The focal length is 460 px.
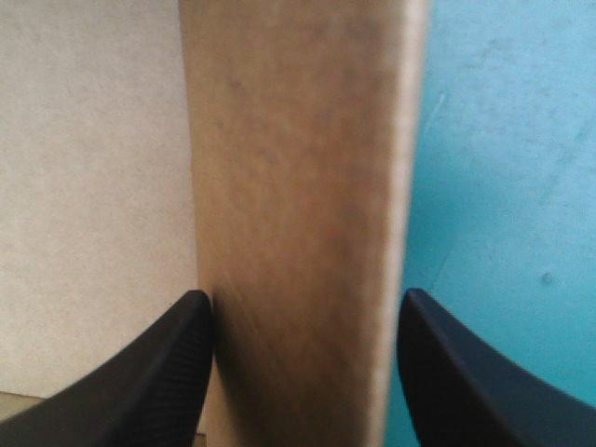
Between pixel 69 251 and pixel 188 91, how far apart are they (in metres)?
0.079

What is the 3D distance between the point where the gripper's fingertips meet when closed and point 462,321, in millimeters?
66

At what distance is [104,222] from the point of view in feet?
0.556

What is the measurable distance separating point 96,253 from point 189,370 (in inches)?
3.71

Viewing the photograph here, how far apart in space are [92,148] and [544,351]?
170mm

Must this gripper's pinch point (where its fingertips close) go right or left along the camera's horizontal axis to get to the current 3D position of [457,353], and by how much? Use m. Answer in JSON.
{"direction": "right", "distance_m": 0.029}

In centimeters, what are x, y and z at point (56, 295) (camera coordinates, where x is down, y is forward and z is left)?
(3.6, 18.0, 9.3)

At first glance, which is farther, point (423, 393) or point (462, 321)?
point (462, 321)

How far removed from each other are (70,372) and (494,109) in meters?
0.186

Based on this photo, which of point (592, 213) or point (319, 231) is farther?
point (592, 213)

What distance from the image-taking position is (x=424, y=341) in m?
0.096

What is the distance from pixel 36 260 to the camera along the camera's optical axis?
0.177m

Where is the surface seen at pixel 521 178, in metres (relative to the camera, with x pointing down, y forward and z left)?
(-0.007, 0.142, -0.069)

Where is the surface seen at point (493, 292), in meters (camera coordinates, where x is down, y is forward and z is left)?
(0.030, 0.153, -0.065)

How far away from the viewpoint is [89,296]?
0.178m

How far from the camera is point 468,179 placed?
0.476ft

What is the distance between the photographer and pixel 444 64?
138 millimetres

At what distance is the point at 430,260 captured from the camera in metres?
0.154

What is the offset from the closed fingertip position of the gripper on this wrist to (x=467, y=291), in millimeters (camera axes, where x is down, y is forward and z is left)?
(-2, 32, -55)

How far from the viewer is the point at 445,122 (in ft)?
0.466

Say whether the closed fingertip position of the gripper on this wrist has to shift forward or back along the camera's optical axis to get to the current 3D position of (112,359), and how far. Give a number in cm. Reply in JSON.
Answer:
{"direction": "back", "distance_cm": 4.0}

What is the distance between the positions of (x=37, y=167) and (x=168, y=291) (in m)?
0.065

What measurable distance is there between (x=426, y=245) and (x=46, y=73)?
0.142 meters

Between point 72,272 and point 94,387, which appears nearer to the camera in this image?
point 94,387

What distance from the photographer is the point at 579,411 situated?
0.231 ft
